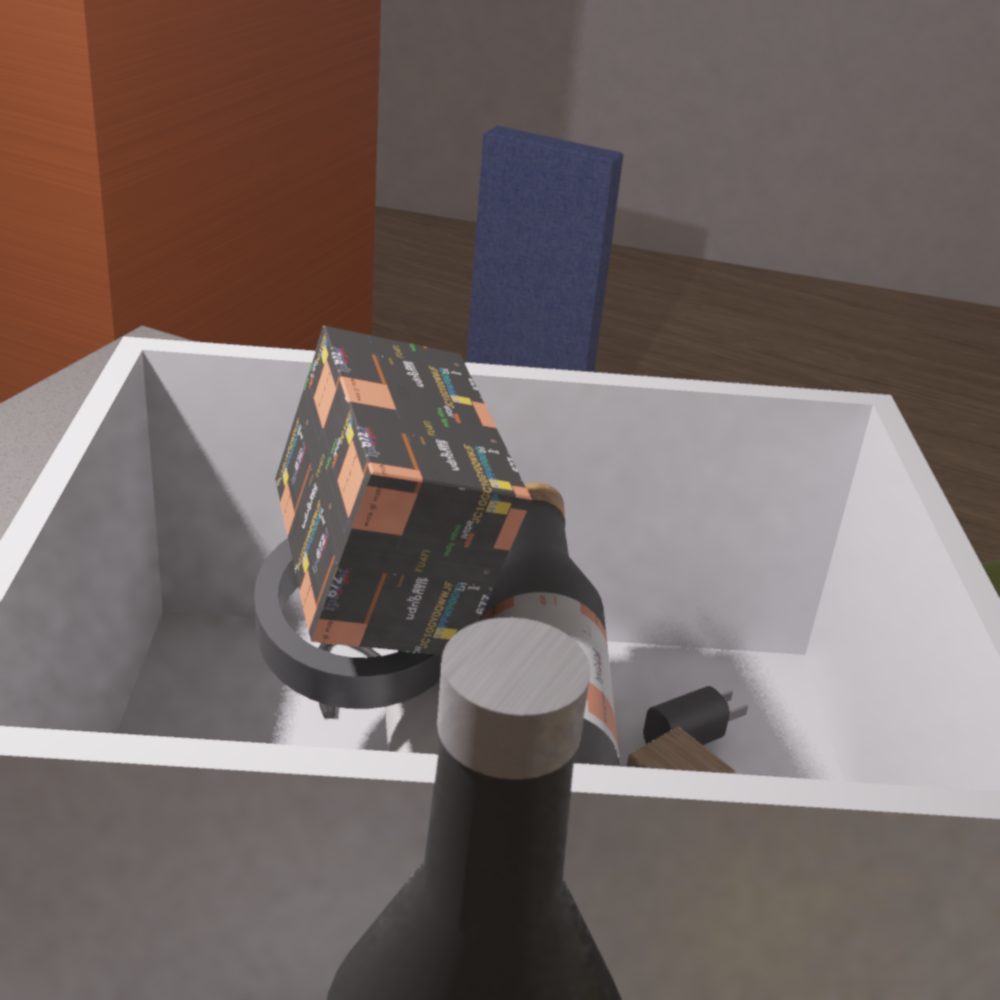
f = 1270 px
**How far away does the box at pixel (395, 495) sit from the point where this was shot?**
About 483 mm from the camera.

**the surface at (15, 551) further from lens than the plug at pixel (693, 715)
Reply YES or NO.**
NO

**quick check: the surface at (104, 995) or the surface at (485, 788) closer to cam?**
I'd say the surface at (485, 788).

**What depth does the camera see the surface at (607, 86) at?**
Somewhere near 3657 mm.

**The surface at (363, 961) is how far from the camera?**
It's roughly 303 mm from the lens.

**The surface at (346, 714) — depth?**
Roughly 672 mm.

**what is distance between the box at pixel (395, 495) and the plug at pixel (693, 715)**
approx 247 mm

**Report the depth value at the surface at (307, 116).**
That's 1604 mm.

